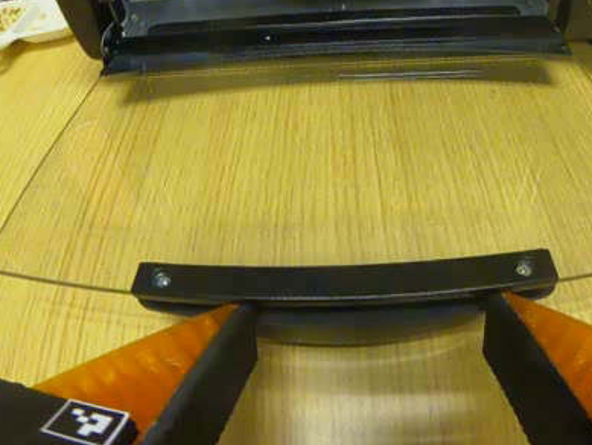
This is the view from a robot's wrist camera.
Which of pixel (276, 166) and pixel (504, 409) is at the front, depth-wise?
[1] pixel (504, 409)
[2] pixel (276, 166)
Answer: 1
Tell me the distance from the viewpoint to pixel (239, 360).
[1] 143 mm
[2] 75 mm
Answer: 1
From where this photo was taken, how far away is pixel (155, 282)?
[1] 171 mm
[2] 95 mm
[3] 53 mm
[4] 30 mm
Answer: 1
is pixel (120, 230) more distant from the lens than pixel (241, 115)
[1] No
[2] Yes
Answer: 1
